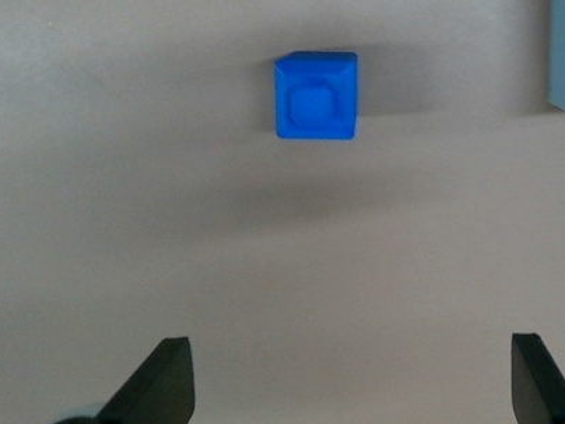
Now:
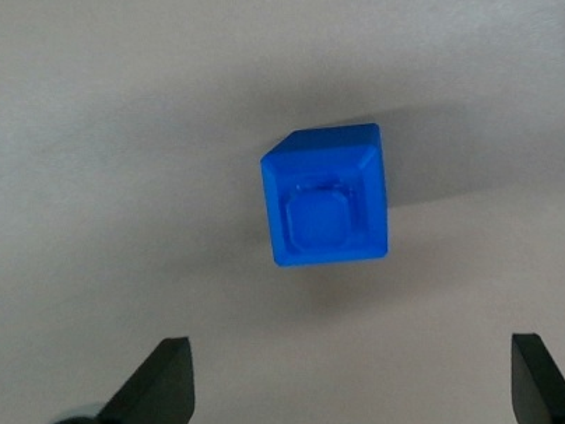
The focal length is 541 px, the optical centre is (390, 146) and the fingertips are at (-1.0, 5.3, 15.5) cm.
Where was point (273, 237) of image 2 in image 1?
[278, 116]
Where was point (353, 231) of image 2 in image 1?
[333, 118]
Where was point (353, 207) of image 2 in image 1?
[335, 102]
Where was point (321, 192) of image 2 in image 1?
[315, 87]
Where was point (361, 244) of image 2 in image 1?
[338, 129]
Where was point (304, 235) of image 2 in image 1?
[300, 116]
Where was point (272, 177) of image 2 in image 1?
[281, 73]
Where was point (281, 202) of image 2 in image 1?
[287, 91]
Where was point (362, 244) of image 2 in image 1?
[339, 129]
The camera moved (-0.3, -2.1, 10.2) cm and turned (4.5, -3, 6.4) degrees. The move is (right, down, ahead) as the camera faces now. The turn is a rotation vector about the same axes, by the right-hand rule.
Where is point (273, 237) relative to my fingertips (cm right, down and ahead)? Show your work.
Same point in image 1: (278, 116)
Lens distortion: small
Corrected for the turn = (278, 116) rotated by (-4.5, 3, -6.4) degrees = (307, 170)
Disparity in y = 170 - 237 = -67 px
Pixels from centre = 170 - 146 = 24 px
Depth = (focal length * move down - pixels from centre * move ahead) / disparity = (541 * (-2.1) - 24 * 10.2) / (-67) = (-1136.1 - 244.8) / (-67) = -1380.9 / (-67) = 20.6 cm
Right of the camera = (x - centre x) * depth / focal length = (273 - 390) * 20.6 / 541 = -4.5 cm
Down from the camera = (y - centre y) * depth / focal length = (237 - 146) * 20.6 / 541 = 3.5 cm
From the fingertips = (right, down, depth) - fingertips = (-4.5, 3.5, 20.6) - (-1.0, 5.3, 15.5) = (-3.5, -1.8, 5.1) cm
Would the fingertips close on that exact spot? no
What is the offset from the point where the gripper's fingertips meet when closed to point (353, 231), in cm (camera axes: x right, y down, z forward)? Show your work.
Same point in image 1: (333, 118)
Lens distortion: small
Corrected for the turn = (333, 118) rotated by (-4.5, 3, -6.4) degrees = (361, 165)
Disparity in y = 165 - 231 = -66 px
Pixels from centre = 165 - 146 = 19 px
Depth = (focal length * move down - pixels from centre * move ahead) / disparity = (541 * (-2.1) - 19 * 10.2) / (-66) = (-1136.1 - 193.8) / (-66) = -1329.9 / (-66) = 20.2 cm
Right of the camera = (x - centre x) * depth / focal length = (353 - 390) * 20.2 / 541 = -1.4 cm
Down from the camera = (y - centre y) * depth / focal length = (231 - 146) * 20.2 / 541 = 3.2 cm
From the fingertips = (right, down, depth) - fingertips = (-1.4, 3.2, 20.2) - (-1.0, 5.3, 15.5) = (-0.4, -2.1, 4.7) cm
Would the fingertips close on that exact spot? no
